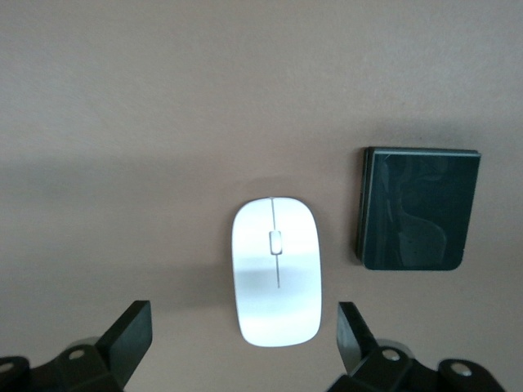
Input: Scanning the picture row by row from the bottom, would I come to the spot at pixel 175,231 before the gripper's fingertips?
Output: Nope.
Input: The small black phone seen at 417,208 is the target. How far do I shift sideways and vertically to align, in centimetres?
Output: Go 11.0cm to the right and 5.2cm up.
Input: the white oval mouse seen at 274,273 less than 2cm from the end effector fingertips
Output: nope
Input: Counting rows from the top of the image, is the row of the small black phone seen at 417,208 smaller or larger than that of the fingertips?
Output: The row number is smaller for the small black phone seen at 417,208.
